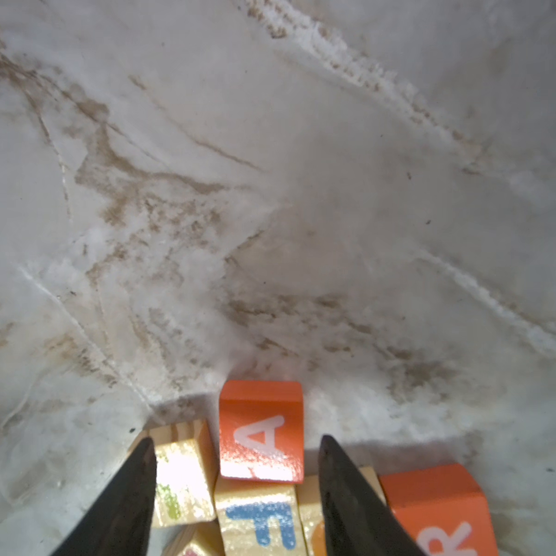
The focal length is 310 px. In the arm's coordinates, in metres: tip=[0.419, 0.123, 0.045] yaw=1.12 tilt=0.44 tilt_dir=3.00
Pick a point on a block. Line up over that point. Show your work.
Block: pixel (261, 408)
Where the gripper would land: (245, 428)
Offset right in the picture ≈ 0.005 m
Offset up in the picture ≈ 0.007 m
Picture right, in the arm's axes = (cos(yaw), sin(yaw)) = (cos(1.12), sin(1.12)) = (0.436, 0.900)
Picture up, in the arm's axes = (-sin(yaw), cos(yaw)) = (-0.900, 0.436)
Move = offset right * picture right + offset up * picture up = 0.005 * (0.436, 0.900) + 0.007 * (-0.900, 0.436) = (-0.004, 0.008) m
Goal = tip + move = (0.419, 0.123) + (-0.004, 0.008) = (0.415, 0.131) m
Distance to move = sqrt((-0.004)^2 + 0.008^2) = 0.009 m
Lined up already (within 0.02 m)? 0.009 < 0.02, so yes
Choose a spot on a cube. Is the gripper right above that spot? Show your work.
Cube: pixel (258, 514)
Where the gripper would land: (245, 428)
Offset right in the picture ≈ 0.005 m
Offset up in the picture ≈ -0.030 m
Picture right, in the arm's axes = (cos(yaw), sin(yaw)) = (cos(1.12), sin(1.12)) = (0.436, 0.900)
Picture up, in the arm's axes = (-sin(yaw), cos(yaw)) = (-0.900, 0.436)
Move = offset right * picture right + offset up * picture up = 0.005 * (0.436, 0.900) + (-0.030) * (-0.900, 0.436) = (0.029, -0.009) m
Goal = tip + move = (0.419, 0.123) + (0.029, -0.009) = (0.448, 0.114) m
Distance to move = sqrt(0.029^2 + (-0.009)^2) = 0.030 m
Lined up (within 0.02 m)? 0.030 >= 0.02, so no
